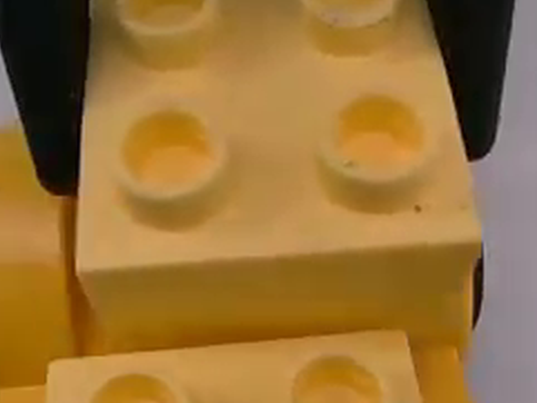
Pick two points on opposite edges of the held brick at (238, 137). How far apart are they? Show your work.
Physical span ≈ 3.4 cm
Endpoints: (84, 140), (460, 135)
Span in the image = sqrt((460 - 84)^2 + (140 - 135)^2) = 376 px
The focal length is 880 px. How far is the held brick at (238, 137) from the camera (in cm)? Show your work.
Distance = focal length * physical span / span in the image = 880 * 3.4 / 376 = 8.0 cm
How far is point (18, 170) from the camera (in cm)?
9.3
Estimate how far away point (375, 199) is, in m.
0.074
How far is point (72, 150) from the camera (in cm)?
8.3
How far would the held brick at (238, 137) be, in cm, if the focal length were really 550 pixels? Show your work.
Distance = focal length * physical span / span in the image = 550 * 3.4 / 376 = 5.0 cm
